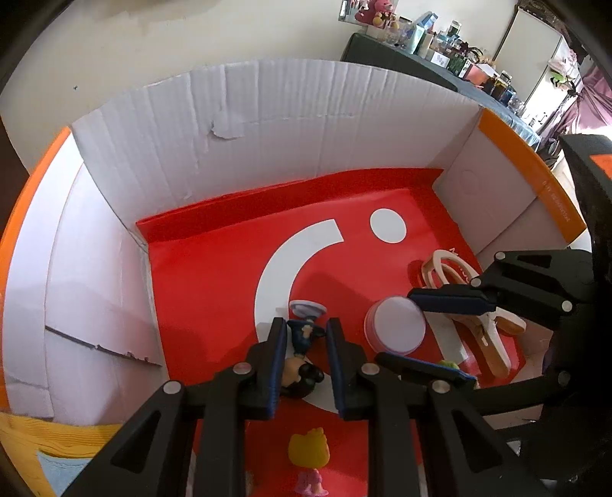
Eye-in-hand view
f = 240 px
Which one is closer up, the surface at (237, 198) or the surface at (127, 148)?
The surface at (127, 148), by the look of it.
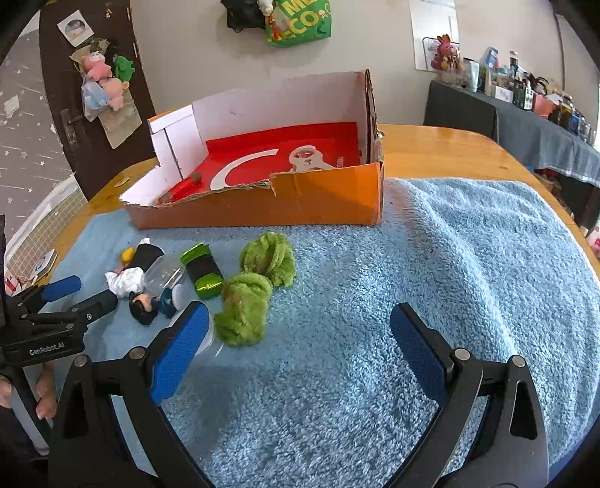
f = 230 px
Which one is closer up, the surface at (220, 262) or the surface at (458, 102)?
The surface at (220, 262), by the look of it.
